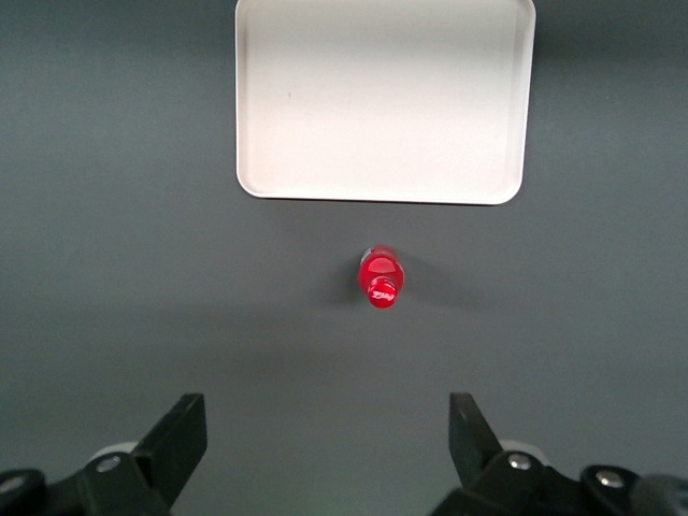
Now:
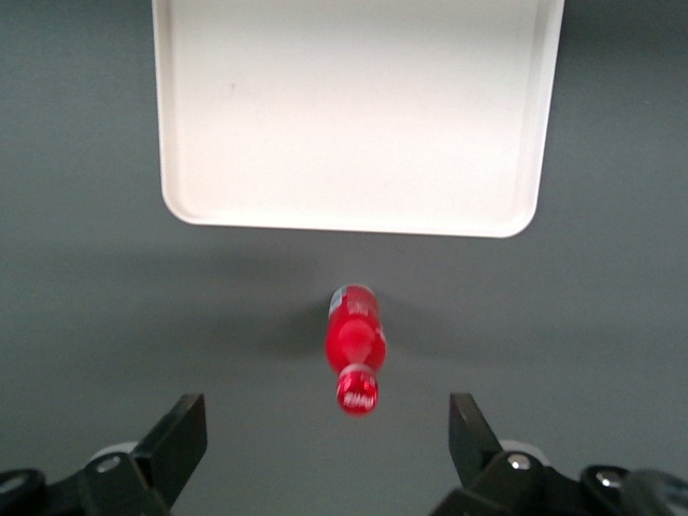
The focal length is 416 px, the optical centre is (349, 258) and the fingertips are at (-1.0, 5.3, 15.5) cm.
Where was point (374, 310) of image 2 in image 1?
[395, 256]
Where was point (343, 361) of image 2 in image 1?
[372, 277]
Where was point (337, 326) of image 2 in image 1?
[367, 263]
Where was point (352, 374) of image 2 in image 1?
[378, 279]
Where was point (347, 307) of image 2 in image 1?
[375, 253]
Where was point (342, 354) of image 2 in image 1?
[371, 273]
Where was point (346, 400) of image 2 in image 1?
[374, 295]
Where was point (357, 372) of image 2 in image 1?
[382, 278]
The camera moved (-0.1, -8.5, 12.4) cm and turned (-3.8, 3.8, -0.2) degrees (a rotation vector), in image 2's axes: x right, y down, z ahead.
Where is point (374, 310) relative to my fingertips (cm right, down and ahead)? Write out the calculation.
Match in image 1: (395, 256)
Lens distortion: small
With the camera's turn undone = (395, 256) rotated by (3.8, -3.8, 0.2) degrees = (367, 229)
Disparity in y = 229 − 310 = -81 px
Pixels from centre = 229 − 258 = -29 px
Depth = (focal length × move down − pixels from centre × move ahead) / disparity = (416 × (-8.5) − (-29) × 12.4) / (-81) = (-3536 − (-359.6)) / (-81) = -3176.4 / (-81) = 39.2 cm
Right of the camera = (x − centre x) × depth / focal length = (374 − 349) × 39.2 / 416 = 2.4 cm
Down from the camera = (y − centre y) × depth / focal length = (310 − 258) × 39.2 / 416 = 4.9 cm
Offset = (right, down, depth) − fingertips = (2.4, 4.9, 39.2) − (-1.0, 5.3, 15.5) = (3.4, -0.4, 23.7) cm
Between the fingers? no
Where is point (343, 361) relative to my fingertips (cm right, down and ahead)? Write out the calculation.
Match in image 1: (372, 277)
Lens distortion: small
With the camera's turn undone = (372, 277) rotated by (3.8, -3.8, 0.2) degrees = (344, 249)
Disparity in y = 249 − 361 = -112 px
Pixels from centre = 249 − 258 = -9 px
Depth = (focal length × move down − pixels from centre × move ahead) / disparity = (416 × (-8.5) − (-9) × 12.4) / (-112) = (-3536 − (-111.6)) / (-112) = -3424.4 / (-112) = 30.6 cm
Right of the camera = (x − centre x) × depth / focal length = (343 − 349) × 30.6 / 416 = -0.4 cm
Down from the camera = (y − centre y) × depth / focal length = (361 − 258) × 30.6 / 416 = 7.6 cm
Offset = (right, down, depth) − fingertips = (-0.4, 7.6, 30.6) − (-1.0, 5.3, 15.5) = (0.6, 2.3, 15.1) cm
Between the fingers? no
